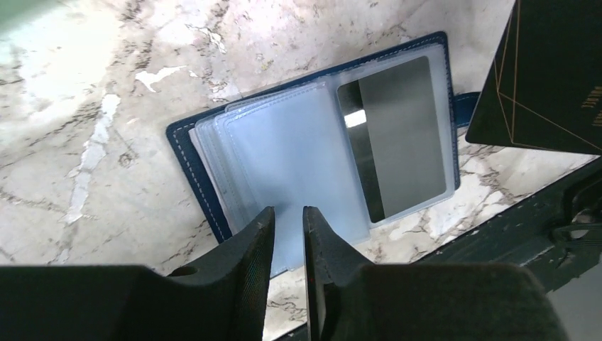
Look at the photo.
Measured against the card holder at (183,153), the dark card at (554,71) falls to the right in the image.
In image terms, the vertical direction the dark card at (554,71) must move to reach the card holder at (183,153) is down.
Pushing the card holder at (183,153) to the dark card at (554,71) moves it, in depth from the camera, closer
